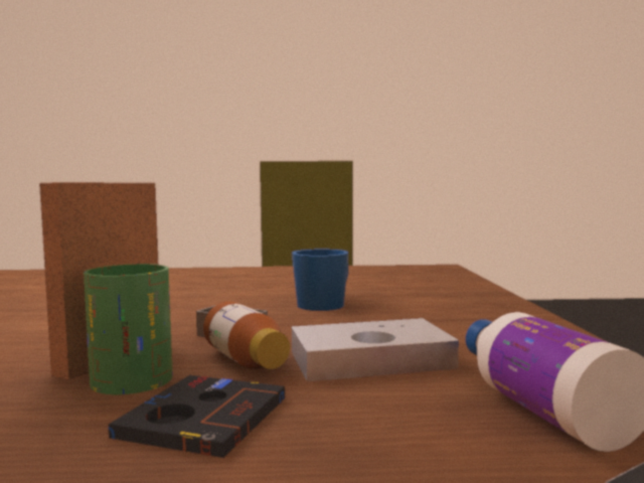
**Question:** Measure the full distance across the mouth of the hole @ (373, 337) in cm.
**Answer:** 3.8

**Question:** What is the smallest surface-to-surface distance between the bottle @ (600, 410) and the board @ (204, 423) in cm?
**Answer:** 14.0

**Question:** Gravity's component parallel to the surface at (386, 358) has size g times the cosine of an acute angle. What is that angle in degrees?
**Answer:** 0

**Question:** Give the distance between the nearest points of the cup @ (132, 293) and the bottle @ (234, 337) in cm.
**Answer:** 4.1

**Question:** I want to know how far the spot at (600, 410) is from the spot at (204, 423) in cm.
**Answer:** 23.1

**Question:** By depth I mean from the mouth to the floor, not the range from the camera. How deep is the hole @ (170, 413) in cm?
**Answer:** 0.8

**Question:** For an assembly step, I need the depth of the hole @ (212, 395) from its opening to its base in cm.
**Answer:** 0.5

